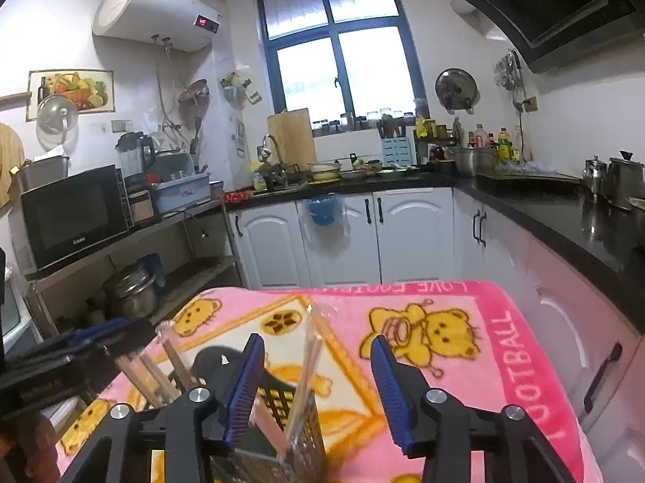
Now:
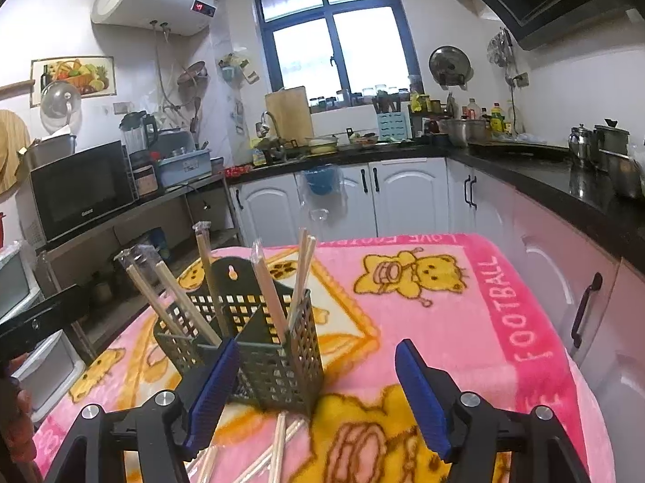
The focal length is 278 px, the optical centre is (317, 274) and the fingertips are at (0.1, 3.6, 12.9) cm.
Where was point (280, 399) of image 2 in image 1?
out of view
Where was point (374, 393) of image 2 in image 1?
out of view
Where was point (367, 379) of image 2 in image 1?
[373, 467]
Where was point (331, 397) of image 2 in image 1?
out of view
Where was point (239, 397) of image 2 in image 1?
[237, 481]
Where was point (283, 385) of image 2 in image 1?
[282, 479]
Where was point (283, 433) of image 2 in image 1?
out of view
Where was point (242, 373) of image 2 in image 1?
[238, 465]
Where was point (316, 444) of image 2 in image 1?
out of view
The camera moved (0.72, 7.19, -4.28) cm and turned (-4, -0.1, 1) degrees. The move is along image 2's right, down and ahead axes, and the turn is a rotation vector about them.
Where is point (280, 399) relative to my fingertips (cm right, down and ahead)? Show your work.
In image 1: out of view, so can't triangulate
Depth by eye ≈ 27.7 cm
Right of the camera ≈ -3.9 cm
Down from the camera ≈ 13.6 cm
From the fingertips = (right, down, depth) − fingertips = (-3.9, 13.6, 27.7) − (0.1, 3.6, 12.9) = (-4.0, 10.0, 14.8) cm
Between the fingers? no
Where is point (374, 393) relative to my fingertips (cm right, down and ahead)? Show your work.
In image 1: out of view, so can't triangulate
Depth by eye ≈ 27.3 cm
Right of the camera ≈ 6.1 cm
Down from the camera ≈ 12.7 cm
From the fingertips = (right, down, depth) − fingertips = (6.1, 12.7, 27.3) − (0.1, 3.6, 12.9) = (6.0, 9.1, 14.4) cm
Between the fingers? no
